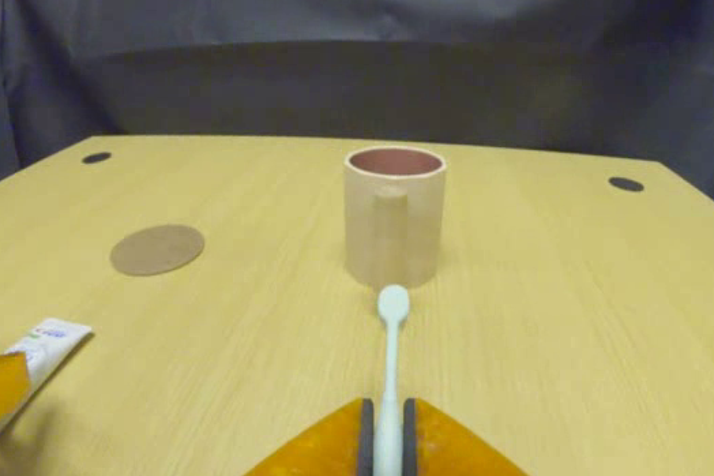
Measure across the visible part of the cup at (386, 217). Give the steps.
Real span ≈ 6.7 cm
Endpoints: (345, 217), (440, 217)
Span in pixels = 440 - 345 = 95 px
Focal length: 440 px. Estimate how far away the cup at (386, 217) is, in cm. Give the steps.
Depth = focal length * real span / span in pixels = 440 * 6.7 / 95 = 31.0 cm
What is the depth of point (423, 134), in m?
0.70
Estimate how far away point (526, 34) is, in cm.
59.0
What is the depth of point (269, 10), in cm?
61.6
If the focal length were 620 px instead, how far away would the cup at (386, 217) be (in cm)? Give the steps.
Depth = focal length * real span / span in pixels = 620 * 6.7 / 95 = 43.7 cm
